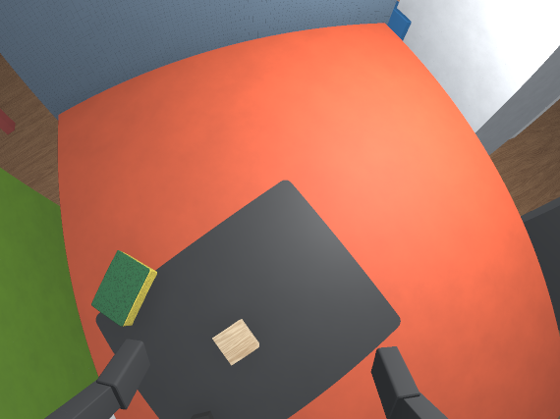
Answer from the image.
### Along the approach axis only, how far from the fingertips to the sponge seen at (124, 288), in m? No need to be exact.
That'd be 0.23 m.

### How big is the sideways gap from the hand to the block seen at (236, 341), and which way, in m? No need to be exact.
0.05 m to the left, more or less.

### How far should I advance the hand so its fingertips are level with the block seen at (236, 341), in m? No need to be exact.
Something like 0.20 m.

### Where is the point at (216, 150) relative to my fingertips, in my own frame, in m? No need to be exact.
0.10 m to the left, 0.08 m up and 0.40 m forward to get there.

